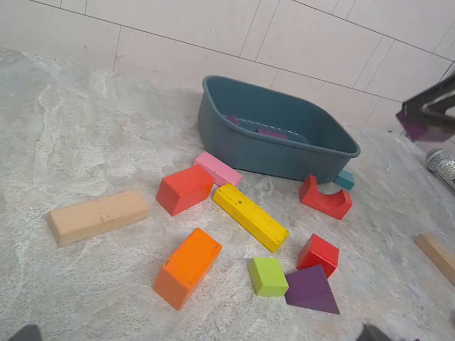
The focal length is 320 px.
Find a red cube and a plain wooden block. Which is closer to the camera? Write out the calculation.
Red cube: at (318, 254), depth ≈ 35.0 cm
Plain wooden block: at (77, 222), depth ≈ 28.9 cm
Depths: 28.9 < 35.0
Answer: plain wooden block
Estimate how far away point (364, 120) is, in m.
0.934
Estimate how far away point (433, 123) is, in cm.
29.4
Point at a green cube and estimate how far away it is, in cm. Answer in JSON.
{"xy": [270, 284], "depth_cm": 31.0}
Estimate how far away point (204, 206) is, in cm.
39.0
